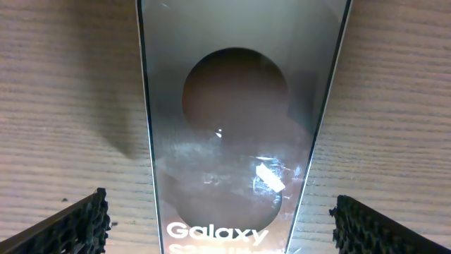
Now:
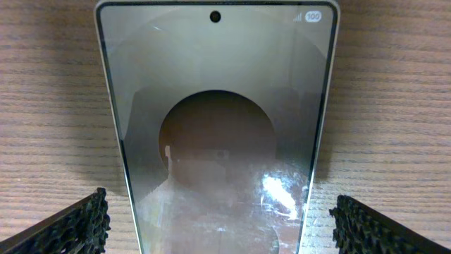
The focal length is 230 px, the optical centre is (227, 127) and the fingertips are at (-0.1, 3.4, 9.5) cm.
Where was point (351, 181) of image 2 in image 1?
[349, 145]
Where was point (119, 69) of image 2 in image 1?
[153, 28]
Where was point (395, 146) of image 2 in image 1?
[391, 113]
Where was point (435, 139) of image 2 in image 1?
[427, 109]
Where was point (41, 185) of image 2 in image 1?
[65, 135]
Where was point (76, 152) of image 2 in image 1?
[99, 104]
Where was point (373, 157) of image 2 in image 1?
[371, 123]
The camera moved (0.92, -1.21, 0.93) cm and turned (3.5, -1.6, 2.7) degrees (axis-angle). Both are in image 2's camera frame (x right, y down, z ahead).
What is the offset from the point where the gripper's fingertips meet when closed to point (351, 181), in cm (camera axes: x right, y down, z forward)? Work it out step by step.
In image 1: (349, 145)
Lens distortion: small
With the camera's turn undone = (349, 145) rotated by (-3.5, 1.6, -2.7) degrees = (359, 154)
Shift in y = 154 - 181 = -27 px
Pixels from centre = 154 - 127 = 27 px
Depth = (focal length * move down - pixels from centre * move ahead) / shift = (230 * (-1.21) - 27 * 0.93) / (-27) = (-278.3 - 25.11) / (-27) = -303.41 / (-27) = 11.2 cm
Right of the camera = (x - centre x) * depth / focal length = (351 - 227) * 11.2 / 230 = 6.0 cm
Down from the camera = (y - centre y) * depth / focal length = (181 - 127) * 11.2 / 230 = 2.6 cm
Offset = (right, down, depth) - fingertips = (6.0, 2.6, 11.2) - (-0.1, 3.4, 9.5) = (6.1, -0.8, 1.7) cm
Between the fingers? no
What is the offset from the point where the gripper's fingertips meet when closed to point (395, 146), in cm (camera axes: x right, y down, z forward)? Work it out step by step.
In image 1: (391, 113)
Lens distortion: small
With the camera's turn undone = (391, 113) rotated by (-3.5, 1.6, -2.7) degrees = (400, 119)
Shift in y = 119 - 146 = -27 px
Pixels from centre = 119 - 127 = -8 px
Depth = (focal length * move down - pixels from centre * move ahead) / shift = (230 * (-1.21) - (-8) * 0.93) / (-27) = (-278.3 - (-7.44)) / (-27) = -270.86 / (-27) = 10.0 cm
Right of the camera = (x - centre x) * depth / focal length = (395 - 227) * 10.0 / 230 = 7.3 cm
Down from the camera = (y - centre y) * depth / focal length = (146 - 127) * 10.0 / 230 = 0.8 cm
Offset = (right, down, depth) - fingertips = (7.3, 0.8, 10.0) - (-0.1, 3.4, 9.5) = (7.4, -2.6, 0.5) cm
Between the fingers? no
